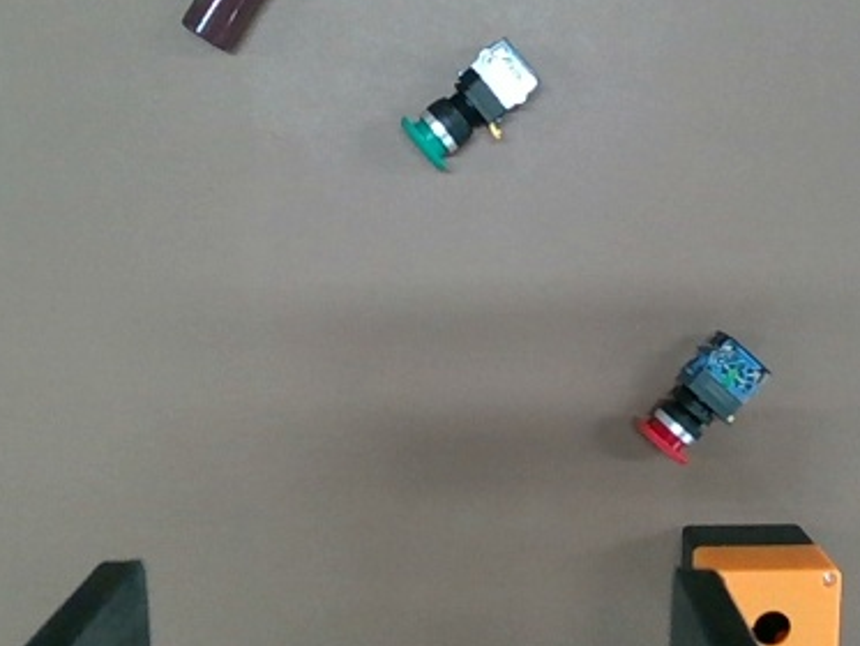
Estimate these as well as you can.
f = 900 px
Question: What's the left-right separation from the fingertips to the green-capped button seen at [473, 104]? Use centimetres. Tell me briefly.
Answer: I'd say 1.3 centimeters right.

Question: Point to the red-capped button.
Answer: [702, 397]

